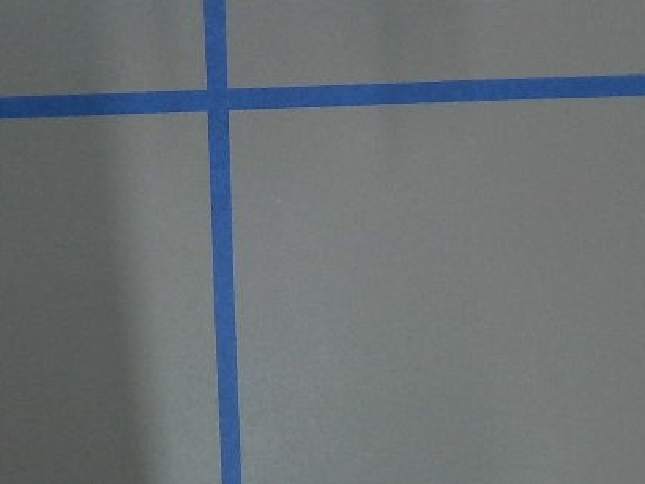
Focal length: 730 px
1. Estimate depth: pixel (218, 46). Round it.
That's 34cm.
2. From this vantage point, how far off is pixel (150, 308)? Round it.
Roughly 35cm.
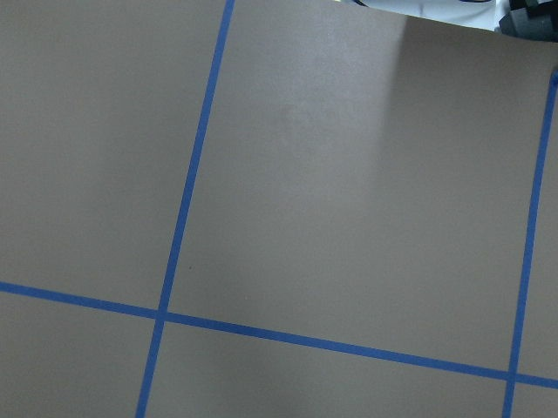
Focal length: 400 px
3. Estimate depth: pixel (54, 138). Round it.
That's 46cm.
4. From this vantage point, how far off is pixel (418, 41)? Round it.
Roughly 49cm.
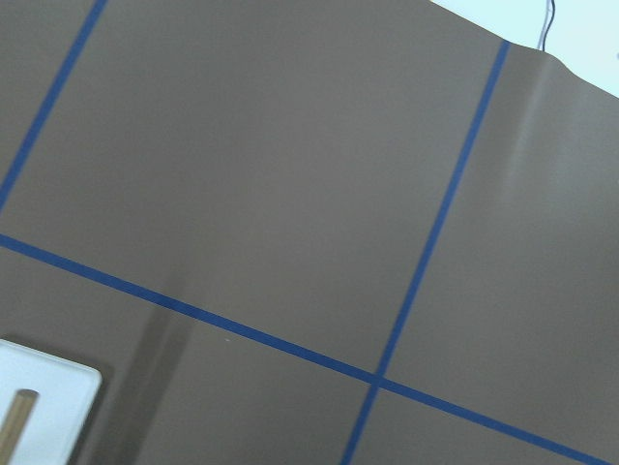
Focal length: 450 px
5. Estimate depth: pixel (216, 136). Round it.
That's 44cm.
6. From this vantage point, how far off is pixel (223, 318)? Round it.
Roughly 44cm.
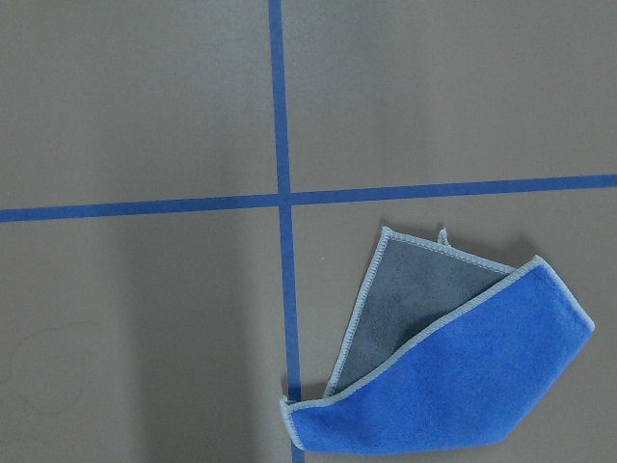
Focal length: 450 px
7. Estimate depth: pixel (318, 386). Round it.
That's 36cm.
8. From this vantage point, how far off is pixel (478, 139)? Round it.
Roughly 36cm.
